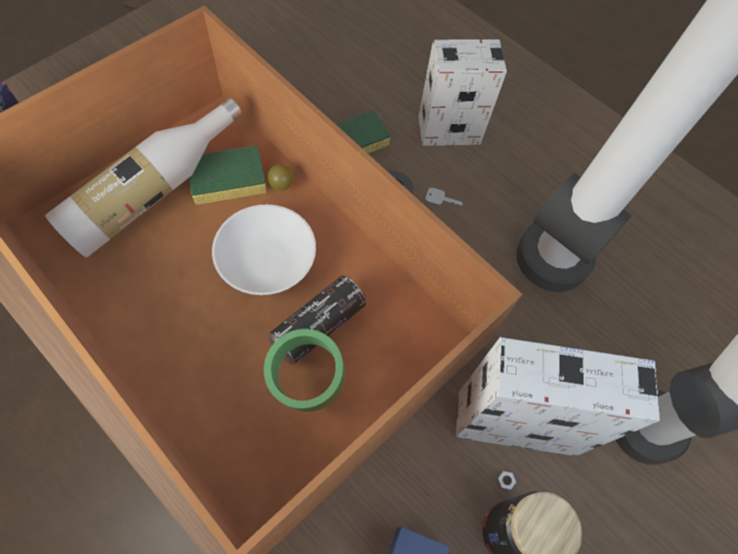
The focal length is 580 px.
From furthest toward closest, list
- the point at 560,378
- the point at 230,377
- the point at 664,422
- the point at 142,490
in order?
the point at 142,490 → the point at 230,377 → the point at 664,422 → the point at 560,378

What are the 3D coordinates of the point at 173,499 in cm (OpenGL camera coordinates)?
(-23.4, -26.8, -69.5)

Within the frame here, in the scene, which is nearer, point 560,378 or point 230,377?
point 560,378

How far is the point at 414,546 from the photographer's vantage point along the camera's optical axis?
25.04 inches

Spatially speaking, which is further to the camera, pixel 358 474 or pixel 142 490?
pixel 142 490

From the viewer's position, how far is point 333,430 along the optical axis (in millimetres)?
739

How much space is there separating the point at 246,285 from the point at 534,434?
421 millimetres

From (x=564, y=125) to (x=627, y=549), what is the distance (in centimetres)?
65.5

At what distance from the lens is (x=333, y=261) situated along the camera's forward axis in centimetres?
84.5

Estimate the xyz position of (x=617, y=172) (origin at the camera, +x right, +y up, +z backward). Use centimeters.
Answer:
(28.3, 11.9, -65.9)

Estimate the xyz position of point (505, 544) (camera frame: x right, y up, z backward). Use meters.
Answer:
(0.143, -0.281, -0.610)

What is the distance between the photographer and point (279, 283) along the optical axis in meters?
0.816

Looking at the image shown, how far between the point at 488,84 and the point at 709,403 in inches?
19.95

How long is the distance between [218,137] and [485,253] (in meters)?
0.463

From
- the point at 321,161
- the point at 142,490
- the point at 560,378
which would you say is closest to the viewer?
the point at 560,378

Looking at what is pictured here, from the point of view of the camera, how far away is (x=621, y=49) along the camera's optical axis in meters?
2.189

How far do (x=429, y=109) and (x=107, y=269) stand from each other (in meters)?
0.526

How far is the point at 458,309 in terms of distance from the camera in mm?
785

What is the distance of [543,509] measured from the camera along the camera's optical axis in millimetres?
588

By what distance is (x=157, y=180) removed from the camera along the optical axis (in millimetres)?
800

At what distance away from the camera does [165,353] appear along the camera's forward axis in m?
0.771

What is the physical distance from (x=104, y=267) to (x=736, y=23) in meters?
0.791
